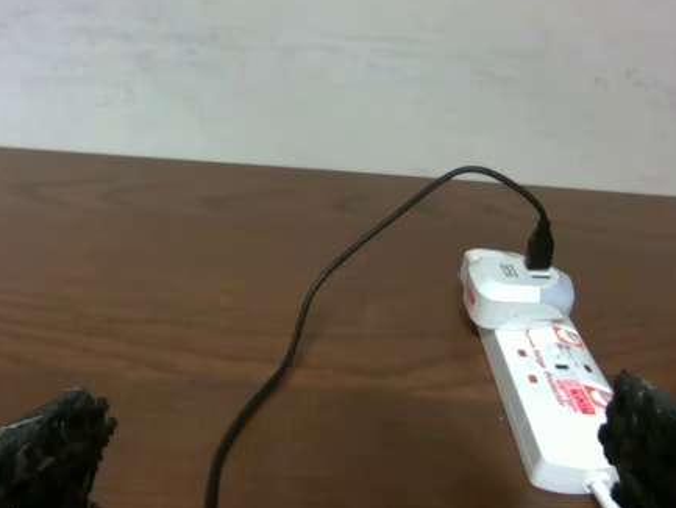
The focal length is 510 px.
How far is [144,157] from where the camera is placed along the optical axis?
612 mm

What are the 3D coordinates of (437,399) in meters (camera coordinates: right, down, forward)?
(0.062, 0.090, 0.317)

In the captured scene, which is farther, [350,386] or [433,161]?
[433,161]

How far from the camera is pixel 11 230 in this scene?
1.485ft

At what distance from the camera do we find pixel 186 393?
0.31 metres

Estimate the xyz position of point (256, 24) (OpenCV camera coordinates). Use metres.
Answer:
(-0.086, -0.244, 0.534)

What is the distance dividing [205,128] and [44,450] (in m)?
0.56

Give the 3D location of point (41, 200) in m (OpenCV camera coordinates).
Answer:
(-0.296, -0.053, 0.504)

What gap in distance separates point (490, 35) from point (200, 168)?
14.02 inches

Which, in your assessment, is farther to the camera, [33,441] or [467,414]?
[467,414]

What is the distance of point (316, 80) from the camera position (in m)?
0.56

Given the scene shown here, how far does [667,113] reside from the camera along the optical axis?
22.66 inches

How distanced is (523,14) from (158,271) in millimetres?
446

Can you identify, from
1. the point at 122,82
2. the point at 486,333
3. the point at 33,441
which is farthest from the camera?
the point at 122,82

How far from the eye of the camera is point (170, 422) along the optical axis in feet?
0.95

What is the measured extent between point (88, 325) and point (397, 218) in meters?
0.29

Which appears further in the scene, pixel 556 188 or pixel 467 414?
pixel 556 188

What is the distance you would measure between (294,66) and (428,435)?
419mm

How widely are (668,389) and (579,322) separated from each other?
7.5cm

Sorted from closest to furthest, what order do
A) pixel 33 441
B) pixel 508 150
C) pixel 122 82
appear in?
pixel 33 441 < pixel 122 82 < pixel 508 150

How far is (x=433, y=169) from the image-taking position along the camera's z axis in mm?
616

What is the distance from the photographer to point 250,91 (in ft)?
1.87

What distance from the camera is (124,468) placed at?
0.26 metres
